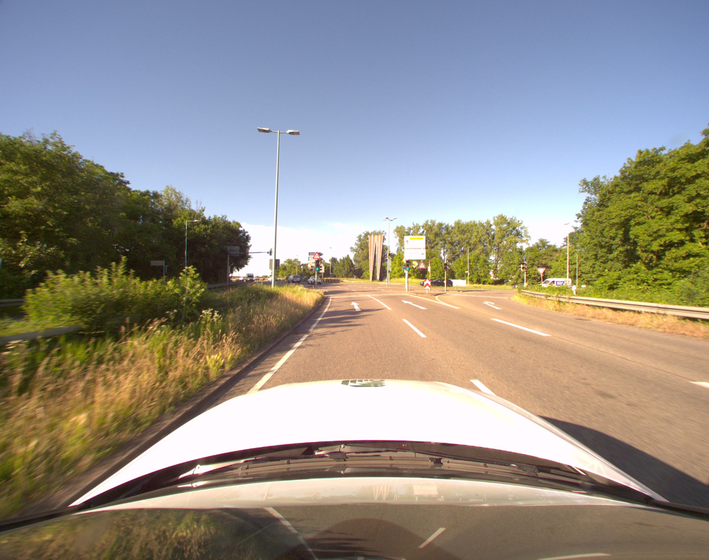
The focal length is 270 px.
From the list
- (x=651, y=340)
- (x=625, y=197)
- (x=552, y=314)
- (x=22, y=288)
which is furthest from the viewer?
(x=625, y=197)

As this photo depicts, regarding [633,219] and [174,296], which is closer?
[174,296]

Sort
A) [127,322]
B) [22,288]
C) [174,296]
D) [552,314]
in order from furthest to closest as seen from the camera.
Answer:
[22,288], [552,314], [174,296], [127,322]

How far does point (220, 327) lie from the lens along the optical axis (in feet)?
18.2

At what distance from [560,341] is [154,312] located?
29.7 ft

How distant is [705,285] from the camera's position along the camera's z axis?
36.5 feet

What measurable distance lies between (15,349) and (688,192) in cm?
2546

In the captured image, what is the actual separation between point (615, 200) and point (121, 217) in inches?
1491

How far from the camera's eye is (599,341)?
6.50 m

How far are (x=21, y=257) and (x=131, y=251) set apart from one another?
1284 centimetres

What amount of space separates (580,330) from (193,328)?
10.2m

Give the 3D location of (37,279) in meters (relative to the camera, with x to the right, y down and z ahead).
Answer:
(-16.99, 0.03, 14.01)

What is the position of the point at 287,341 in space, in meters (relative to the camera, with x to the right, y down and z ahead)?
(-1.78, 1.56, 6.60)

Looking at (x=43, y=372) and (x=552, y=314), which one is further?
(x=552, y=314)

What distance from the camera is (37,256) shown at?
13781 mm

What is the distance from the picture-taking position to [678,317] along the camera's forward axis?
7921 mm

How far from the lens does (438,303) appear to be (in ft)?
50.5

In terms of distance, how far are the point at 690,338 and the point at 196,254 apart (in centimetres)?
4165

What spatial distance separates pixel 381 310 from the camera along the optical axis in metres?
12.4

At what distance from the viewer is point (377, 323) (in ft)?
29.5

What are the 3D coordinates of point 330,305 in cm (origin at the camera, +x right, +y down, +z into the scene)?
(-175, 157, 1598)

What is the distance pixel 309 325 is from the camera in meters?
9.09

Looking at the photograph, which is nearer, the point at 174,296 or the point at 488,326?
the point at 174,296
